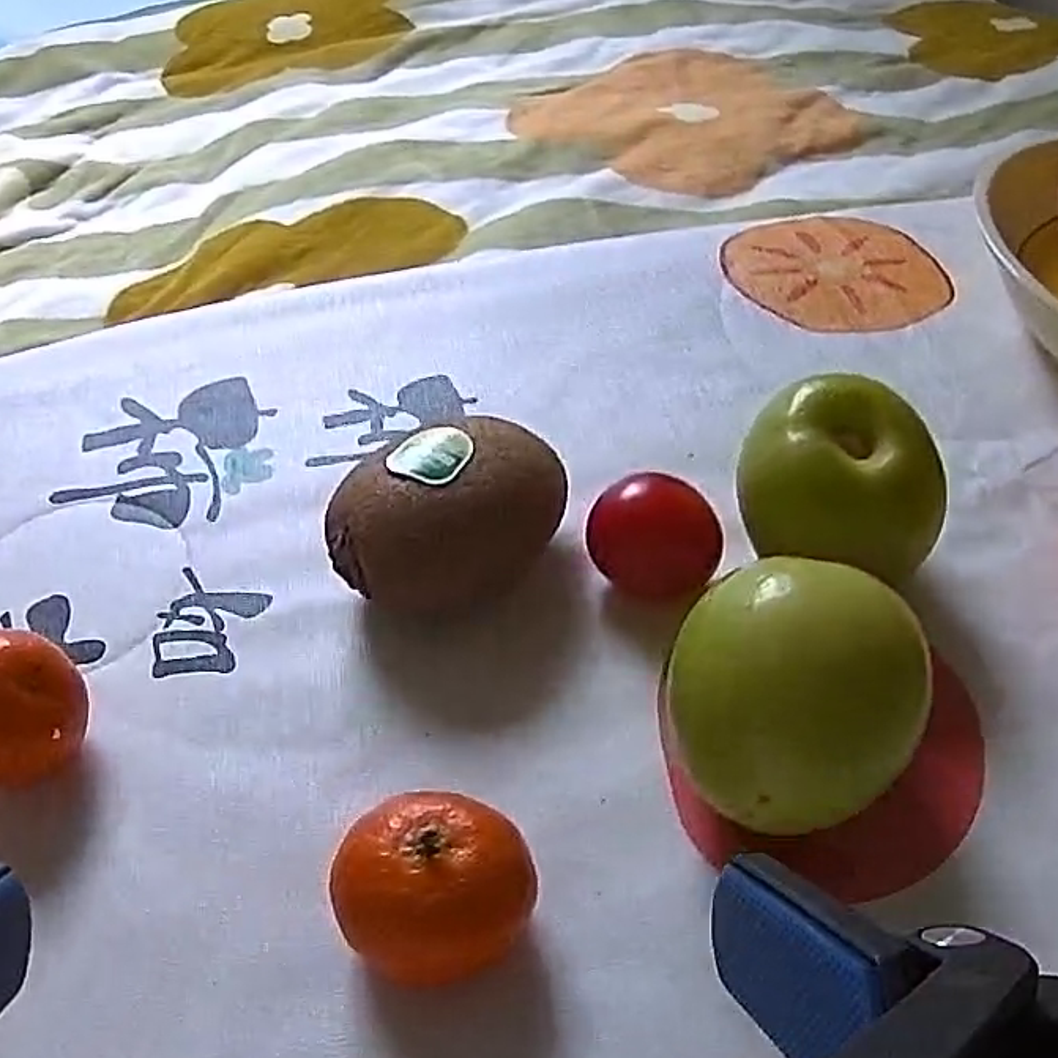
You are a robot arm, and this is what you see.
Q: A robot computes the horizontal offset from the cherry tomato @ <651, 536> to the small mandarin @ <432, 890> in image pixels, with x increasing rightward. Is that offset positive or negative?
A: negative
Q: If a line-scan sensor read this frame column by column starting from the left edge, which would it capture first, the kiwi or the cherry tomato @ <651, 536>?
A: the kiwi
